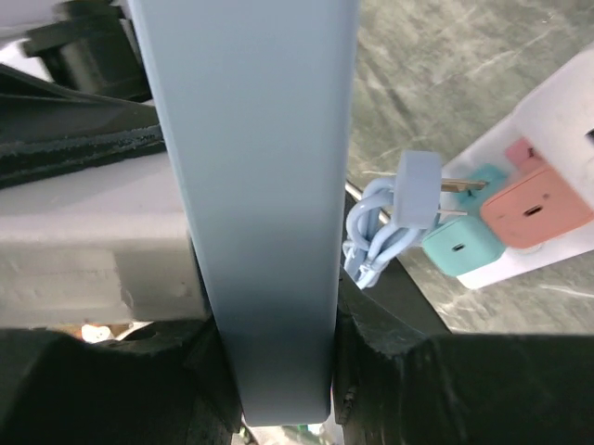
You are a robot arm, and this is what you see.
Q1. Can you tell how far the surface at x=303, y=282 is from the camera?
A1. 7.5 cm.

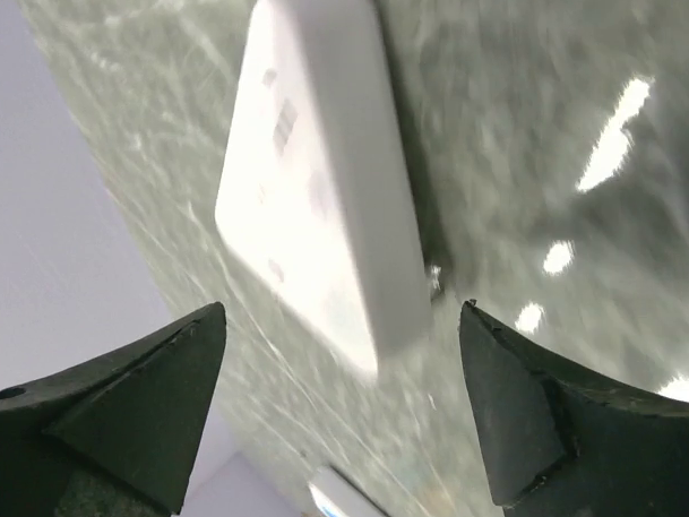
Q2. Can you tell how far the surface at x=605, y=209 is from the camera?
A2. 12.4 cm.

